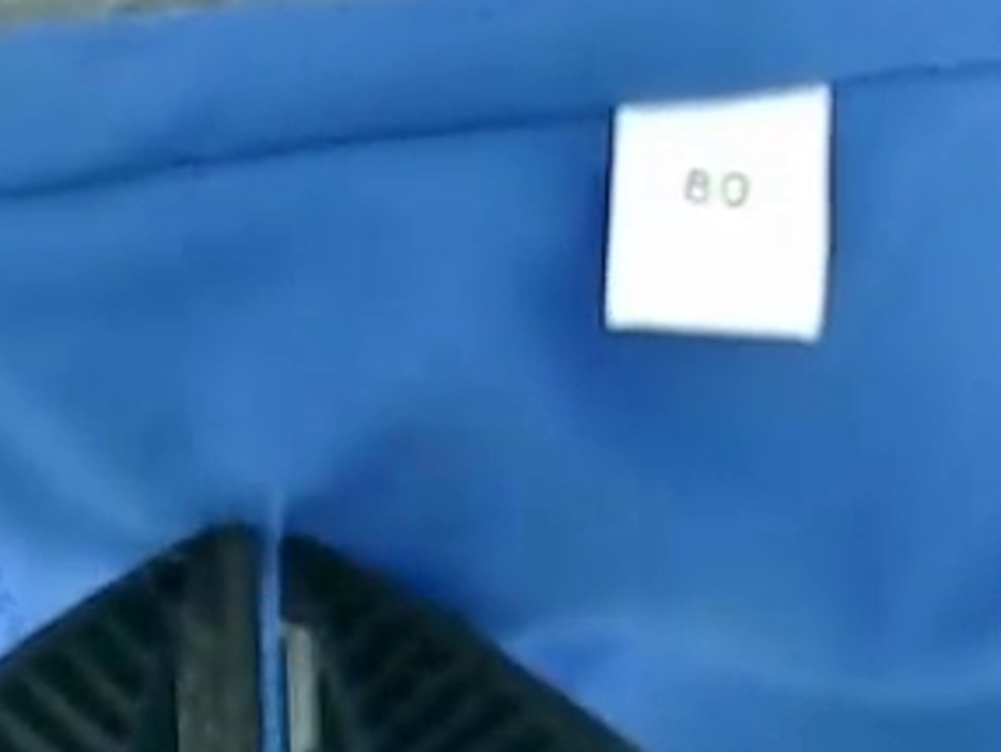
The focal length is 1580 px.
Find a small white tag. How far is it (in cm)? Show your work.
Location: (715, 211)
Edge pixels: (714, 337), (726, 99)
Span in the image = sqrt((726 - 714)^2 + (337 - 99)^2) = 238 px
Actual span ≈ 1.7 cm
Depth = focal length * actual span / span in the image = 1580 * 1.7 / 238 = 11.3 cm
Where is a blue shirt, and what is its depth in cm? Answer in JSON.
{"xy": [988, 526], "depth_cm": 11.8}
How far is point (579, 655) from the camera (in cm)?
12.4
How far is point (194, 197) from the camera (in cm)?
11.2
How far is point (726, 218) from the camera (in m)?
0.109
